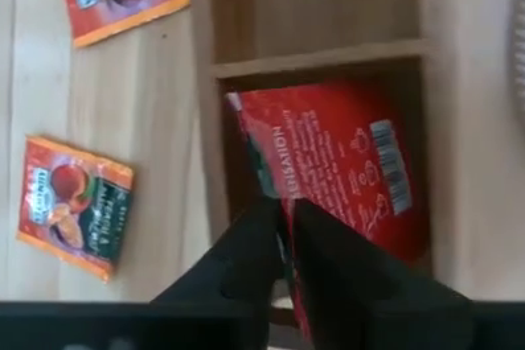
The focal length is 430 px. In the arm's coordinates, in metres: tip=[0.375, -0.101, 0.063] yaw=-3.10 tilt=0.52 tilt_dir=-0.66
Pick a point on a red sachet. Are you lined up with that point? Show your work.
Red sachet: at (335, 181)
Spot straight below the gripper: (334, 180)
Offset right in the picture ≈ 0.010 m
Offset up in the picture ≈ 0.007 m
Picture right, in the arm's axes = (cos(yaw), sin(yaw)) = (cos(-3.10), sin(-3.10)) = (-0.999, -0.042)
Picture up, in the arm's axes = (-sin(yaw), cos(yaw)) = (0.042, -0.999)
Move = offset right · picture right + offset up · picture up = 0.010 · (-0.999, -0.042) + 0.007 · (0.042, -0.999) = (-0.010, -0.007) m
Target = tip + move = (0.375, -0.101) + (-0.010, -0.007) = (0.365, -0.108) m
Distance to move = √((-0.010)² + (-0.007)²) = 0.012 m
Lined up (within 0.02 m)? 0.012 < 0.02, so yes
